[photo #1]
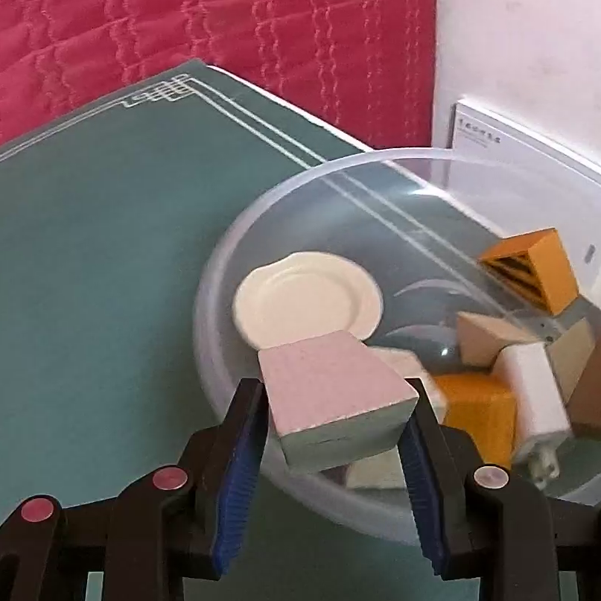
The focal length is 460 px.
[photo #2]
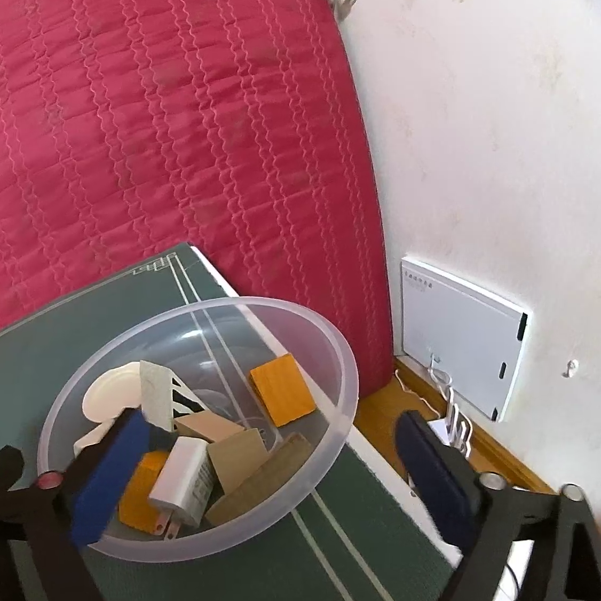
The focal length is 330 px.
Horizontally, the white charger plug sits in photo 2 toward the left.
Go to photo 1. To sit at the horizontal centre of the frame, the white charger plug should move left.
